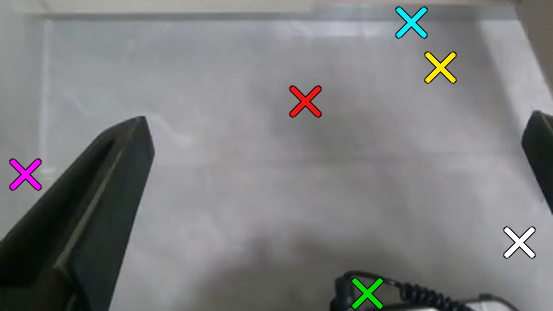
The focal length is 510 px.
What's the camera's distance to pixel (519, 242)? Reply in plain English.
About 34.2 in.
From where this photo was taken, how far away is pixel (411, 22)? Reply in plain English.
It's about 38.2 in away.
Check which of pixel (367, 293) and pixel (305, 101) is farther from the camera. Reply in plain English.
It's pixel (305, 101).
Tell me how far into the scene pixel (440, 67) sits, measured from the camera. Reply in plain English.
It's roughly 37.4 in from the lens.
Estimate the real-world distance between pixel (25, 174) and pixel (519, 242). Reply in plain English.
About 32.1 in apart.
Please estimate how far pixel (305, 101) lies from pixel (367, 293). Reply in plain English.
Approximately 15.5 in.
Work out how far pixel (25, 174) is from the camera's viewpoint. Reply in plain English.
Somewhere near 28.8 in.
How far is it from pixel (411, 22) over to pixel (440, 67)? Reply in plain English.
Straight line: 4.2 in.
